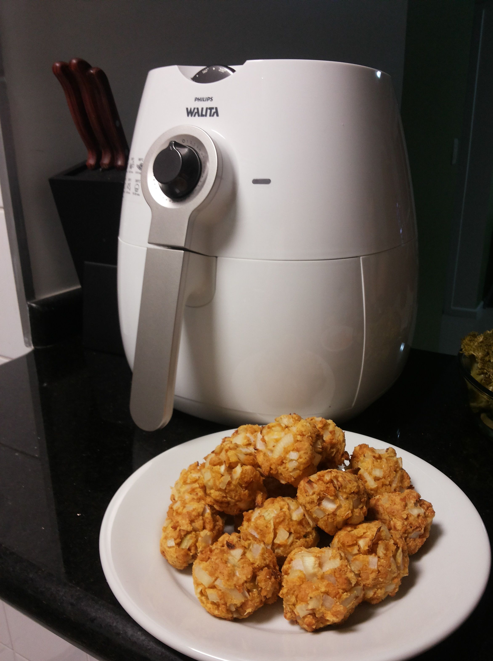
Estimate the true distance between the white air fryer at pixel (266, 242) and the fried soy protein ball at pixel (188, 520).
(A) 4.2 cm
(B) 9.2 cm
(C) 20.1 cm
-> C
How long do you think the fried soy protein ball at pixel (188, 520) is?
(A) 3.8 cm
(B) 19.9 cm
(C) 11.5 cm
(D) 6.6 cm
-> D
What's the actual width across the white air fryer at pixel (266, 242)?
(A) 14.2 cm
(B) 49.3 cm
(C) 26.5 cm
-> C
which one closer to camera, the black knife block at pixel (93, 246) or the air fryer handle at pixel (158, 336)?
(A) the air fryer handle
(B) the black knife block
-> A
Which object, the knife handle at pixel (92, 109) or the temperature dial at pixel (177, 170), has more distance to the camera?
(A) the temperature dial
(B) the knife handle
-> B
